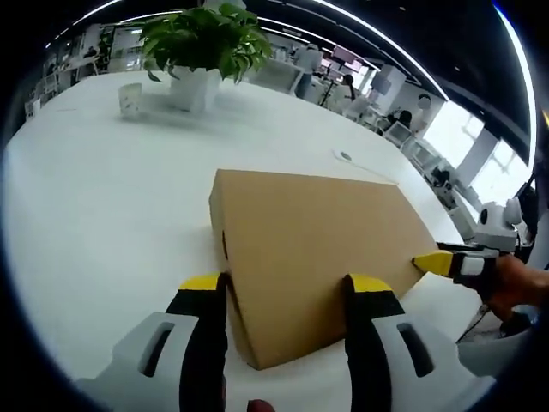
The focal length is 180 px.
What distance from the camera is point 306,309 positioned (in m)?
0.094

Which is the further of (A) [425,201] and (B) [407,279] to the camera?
(A) [425,201]

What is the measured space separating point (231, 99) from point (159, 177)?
443 millimetres

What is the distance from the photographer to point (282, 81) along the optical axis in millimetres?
1520

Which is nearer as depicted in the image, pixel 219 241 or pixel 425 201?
pixel 219 241

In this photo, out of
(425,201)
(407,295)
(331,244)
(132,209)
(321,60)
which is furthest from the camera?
(321,60)

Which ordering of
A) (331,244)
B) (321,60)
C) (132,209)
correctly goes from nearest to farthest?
(331,244) → (132,209) → (321,60)

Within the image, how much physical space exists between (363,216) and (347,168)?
0.324 m

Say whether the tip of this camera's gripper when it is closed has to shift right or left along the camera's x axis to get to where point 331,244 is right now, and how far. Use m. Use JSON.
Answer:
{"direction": "right", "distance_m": 0.041}

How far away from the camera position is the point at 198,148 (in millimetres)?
309

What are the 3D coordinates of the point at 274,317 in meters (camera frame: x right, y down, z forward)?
(-0.004, 0.066, 0.086)

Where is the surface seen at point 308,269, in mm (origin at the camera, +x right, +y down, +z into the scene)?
(17, 47, 114)

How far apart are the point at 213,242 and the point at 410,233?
251 mm

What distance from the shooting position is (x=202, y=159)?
11.53 inches

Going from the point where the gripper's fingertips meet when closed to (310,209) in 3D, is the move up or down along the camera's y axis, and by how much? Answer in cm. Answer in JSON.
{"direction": "up", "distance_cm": 4.2}

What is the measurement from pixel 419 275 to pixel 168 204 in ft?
1.046

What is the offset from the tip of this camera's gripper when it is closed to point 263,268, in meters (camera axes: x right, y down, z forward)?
(-0.009, -0.008, -0.018)

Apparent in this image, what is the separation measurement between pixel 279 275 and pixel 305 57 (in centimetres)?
287.0

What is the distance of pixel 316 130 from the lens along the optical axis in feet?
1.936

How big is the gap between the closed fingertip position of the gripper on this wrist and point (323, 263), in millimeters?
32

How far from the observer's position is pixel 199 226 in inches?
8.22

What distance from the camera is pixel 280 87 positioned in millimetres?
1567

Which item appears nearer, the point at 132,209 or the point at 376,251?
the point at 376,251

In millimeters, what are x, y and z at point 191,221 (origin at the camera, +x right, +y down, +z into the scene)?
(-114, 28, 208)

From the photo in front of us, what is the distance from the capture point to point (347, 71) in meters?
2.772

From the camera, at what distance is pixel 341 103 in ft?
8.082

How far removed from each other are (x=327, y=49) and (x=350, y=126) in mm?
5243
